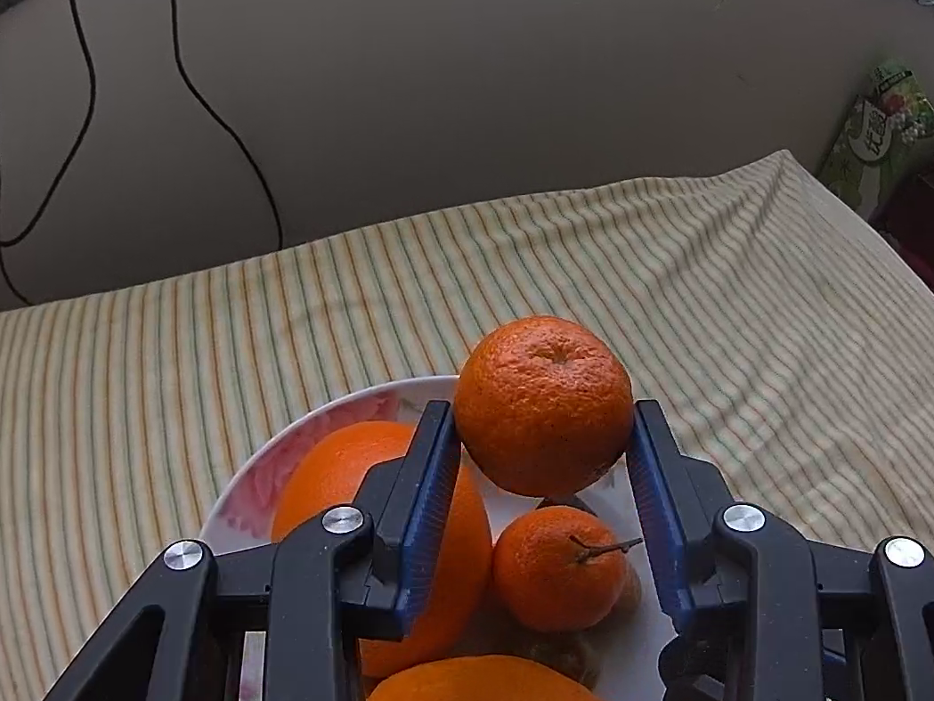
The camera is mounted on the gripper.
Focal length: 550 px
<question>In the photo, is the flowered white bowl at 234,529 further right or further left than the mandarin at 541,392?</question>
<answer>left</answer>
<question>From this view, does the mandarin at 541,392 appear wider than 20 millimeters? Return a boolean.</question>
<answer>true</answer>
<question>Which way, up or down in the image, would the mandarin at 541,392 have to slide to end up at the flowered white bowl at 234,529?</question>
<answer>down</answer>
